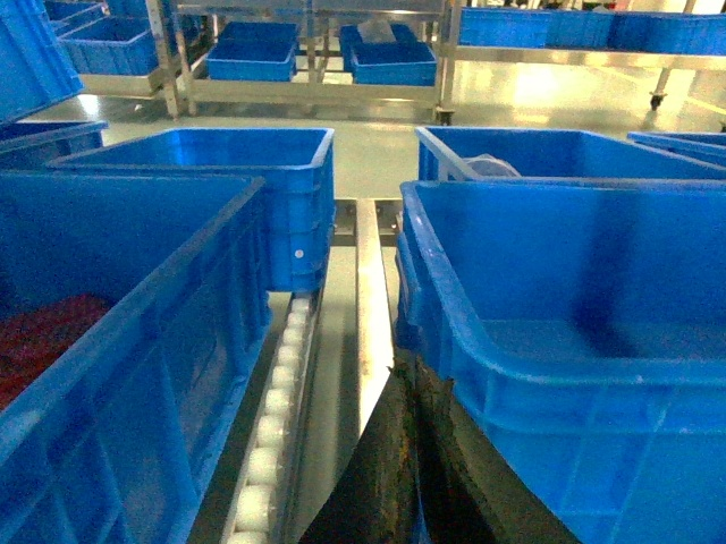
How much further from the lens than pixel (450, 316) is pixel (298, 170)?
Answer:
Approx. 0.31 m.
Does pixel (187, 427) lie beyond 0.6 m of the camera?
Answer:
No.
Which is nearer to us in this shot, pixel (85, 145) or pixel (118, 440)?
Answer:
Pixel (118, 440).
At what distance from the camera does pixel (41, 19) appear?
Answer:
Approx. 0.76 m.
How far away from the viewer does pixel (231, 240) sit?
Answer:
Approx. 0.37 m.
